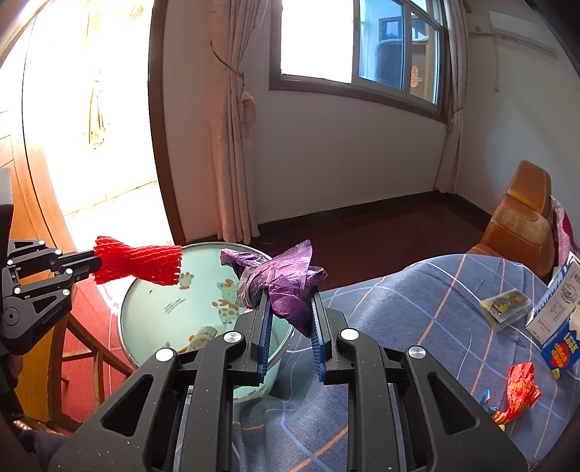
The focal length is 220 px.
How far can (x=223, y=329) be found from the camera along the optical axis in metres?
0.41

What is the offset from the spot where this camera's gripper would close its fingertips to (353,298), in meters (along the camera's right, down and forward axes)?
(0.083, 0.040, 0.140)

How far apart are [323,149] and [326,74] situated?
47.5 centimetres

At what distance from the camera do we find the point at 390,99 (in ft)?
4.02

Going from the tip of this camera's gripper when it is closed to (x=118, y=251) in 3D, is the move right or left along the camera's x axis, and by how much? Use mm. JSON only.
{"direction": "left", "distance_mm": 179}

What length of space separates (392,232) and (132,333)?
1.65 metres

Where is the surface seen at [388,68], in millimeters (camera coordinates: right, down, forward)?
(740, -1246, 1160)

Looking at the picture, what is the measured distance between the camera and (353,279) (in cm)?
113.8

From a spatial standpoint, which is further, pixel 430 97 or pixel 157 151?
pixel 430 97

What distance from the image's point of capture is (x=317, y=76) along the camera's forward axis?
1.02m

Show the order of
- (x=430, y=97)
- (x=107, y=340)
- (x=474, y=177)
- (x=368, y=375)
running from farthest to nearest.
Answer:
(x=474, y=177), (x=430, y=97), (x=107, y=340), (x=368, y=375)

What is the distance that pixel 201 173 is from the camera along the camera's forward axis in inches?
38.37

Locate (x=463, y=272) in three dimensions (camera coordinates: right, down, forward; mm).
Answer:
(266, 51, 257)

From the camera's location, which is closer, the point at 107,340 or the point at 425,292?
the point at 425,292

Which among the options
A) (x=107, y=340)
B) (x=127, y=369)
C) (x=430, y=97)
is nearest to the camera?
(x=127, y=369)

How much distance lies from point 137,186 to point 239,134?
6.812 feet

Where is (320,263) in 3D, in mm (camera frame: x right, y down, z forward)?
(190, 137, 1242)

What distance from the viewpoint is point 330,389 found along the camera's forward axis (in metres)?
0.15

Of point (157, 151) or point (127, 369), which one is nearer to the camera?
point (127, 369)

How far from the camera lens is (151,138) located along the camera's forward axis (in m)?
0.79

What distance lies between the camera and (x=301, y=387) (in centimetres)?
21.2

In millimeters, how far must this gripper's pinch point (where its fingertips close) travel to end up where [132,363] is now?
175

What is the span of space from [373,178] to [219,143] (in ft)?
3.79

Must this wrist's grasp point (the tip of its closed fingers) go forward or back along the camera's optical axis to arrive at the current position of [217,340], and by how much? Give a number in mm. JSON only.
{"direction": "back", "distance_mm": 55}

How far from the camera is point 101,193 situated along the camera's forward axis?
1.93m

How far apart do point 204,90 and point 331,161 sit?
84.2 cm

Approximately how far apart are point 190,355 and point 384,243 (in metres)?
1.51
